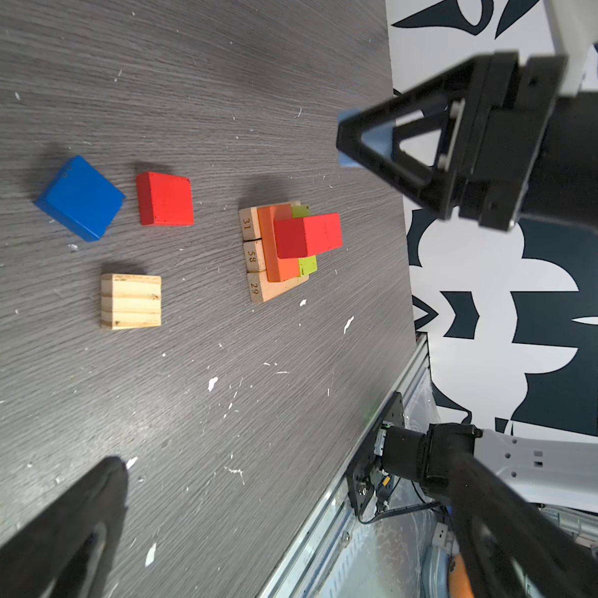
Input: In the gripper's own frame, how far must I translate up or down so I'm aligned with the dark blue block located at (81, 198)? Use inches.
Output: Up by 1.9 in
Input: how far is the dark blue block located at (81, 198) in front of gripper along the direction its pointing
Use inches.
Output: 4.4 in
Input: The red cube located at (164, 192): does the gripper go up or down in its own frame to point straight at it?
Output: Up
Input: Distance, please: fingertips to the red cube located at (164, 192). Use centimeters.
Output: 17.2 cm
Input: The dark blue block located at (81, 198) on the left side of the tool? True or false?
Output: True
